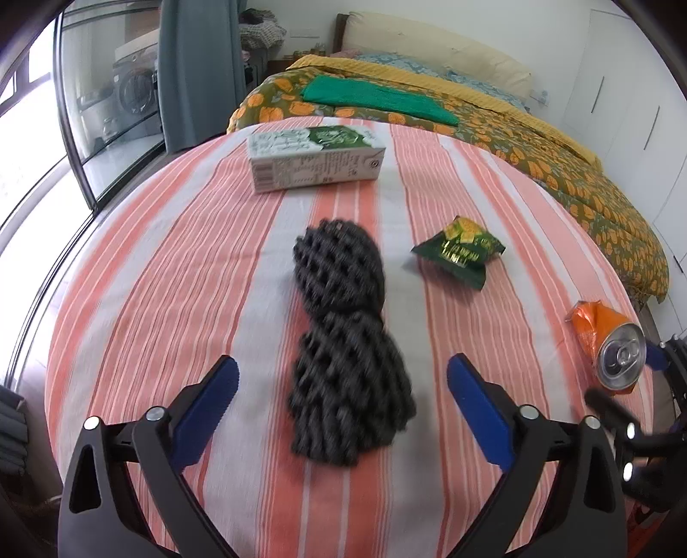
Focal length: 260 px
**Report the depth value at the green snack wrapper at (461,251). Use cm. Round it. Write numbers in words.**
Eighteen centimetres.

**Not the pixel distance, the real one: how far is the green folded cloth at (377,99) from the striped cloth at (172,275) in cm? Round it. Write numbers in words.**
Fifty-six centimetres.

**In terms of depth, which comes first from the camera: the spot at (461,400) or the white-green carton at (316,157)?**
The spot at (461,400).

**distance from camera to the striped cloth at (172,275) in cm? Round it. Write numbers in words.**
Fifteen centimetres.

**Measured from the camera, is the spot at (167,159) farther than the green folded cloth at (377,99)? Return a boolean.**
True

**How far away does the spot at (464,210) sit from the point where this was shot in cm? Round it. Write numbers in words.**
Twenty-four centimetres.

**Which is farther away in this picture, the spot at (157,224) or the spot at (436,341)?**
The spot at (157,224).

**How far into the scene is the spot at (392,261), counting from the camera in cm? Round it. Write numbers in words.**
Eighteen centimetres.

